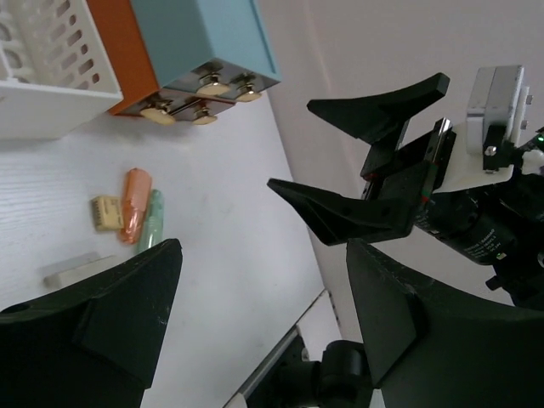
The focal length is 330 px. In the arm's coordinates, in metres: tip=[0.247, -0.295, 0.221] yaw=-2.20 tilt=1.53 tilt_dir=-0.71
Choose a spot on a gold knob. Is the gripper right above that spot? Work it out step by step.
Gold knob: at (212, 87)
Going straight down, the gripper lands at: (14, 316)
Gap right in the picture: about 0.038 m
Gap up in the picture: about 0.221 m
Picture right, in the arm's axes = (cos(yaw), sin(yaw)) = (cos(-2.20), sin(-2.20)) = (-0.589, -0.808)
Picture up, in the arm's axes = (-sin(yaw), cos(yaw)) = (0.808, -0.589)
Move = gap right * picture right + gap up * picture up = 0.038 * (-0.589, -0.808) + 0.221 * (0.808, -0.589) = (0.156, -0.161) m
New position = tip + move = (0.247, -0.295) + (0.156, -0.161) = (0.403, -0.456) m
Length of the move = sqrt(0.156^2 + (-0.161)^2) = 0.224 m
Lined up (within 0.02 m)? 0.224 >= 0.02, so no
